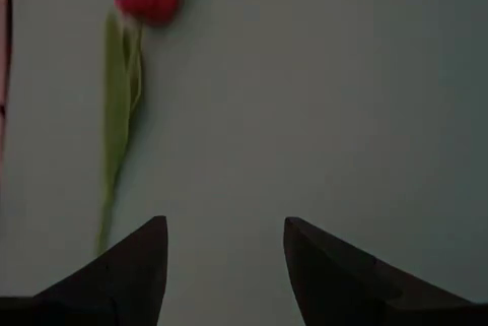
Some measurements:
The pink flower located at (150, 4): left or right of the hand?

Easy: left.

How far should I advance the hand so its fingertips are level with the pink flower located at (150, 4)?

Roughly 11.8 cm.

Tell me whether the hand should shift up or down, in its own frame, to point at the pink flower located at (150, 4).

Move the gripper up.

